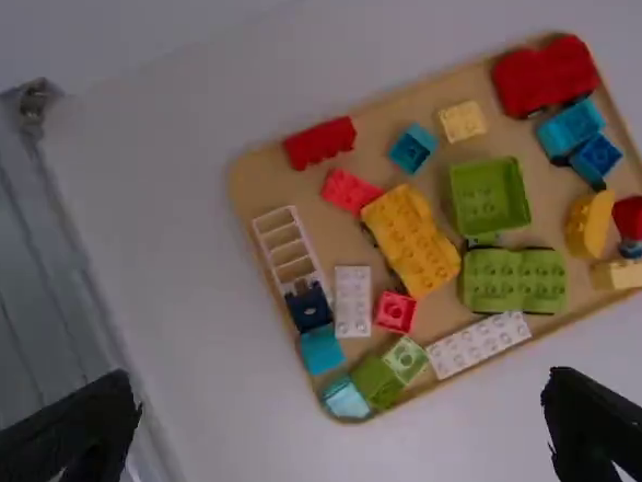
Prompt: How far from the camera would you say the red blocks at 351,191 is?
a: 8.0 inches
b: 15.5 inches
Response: b

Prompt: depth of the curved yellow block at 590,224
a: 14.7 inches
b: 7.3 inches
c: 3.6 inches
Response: a

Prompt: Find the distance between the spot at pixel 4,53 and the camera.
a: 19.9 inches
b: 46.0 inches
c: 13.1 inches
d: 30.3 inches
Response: c

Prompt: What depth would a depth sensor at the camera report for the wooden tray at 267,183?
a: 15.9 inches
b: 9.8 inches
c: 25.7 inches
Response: a

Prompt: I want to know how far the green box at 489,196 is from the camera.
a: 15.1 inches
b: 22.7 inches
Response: a

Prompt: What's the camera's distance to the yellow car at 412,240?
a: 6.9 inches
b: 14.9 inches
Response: b

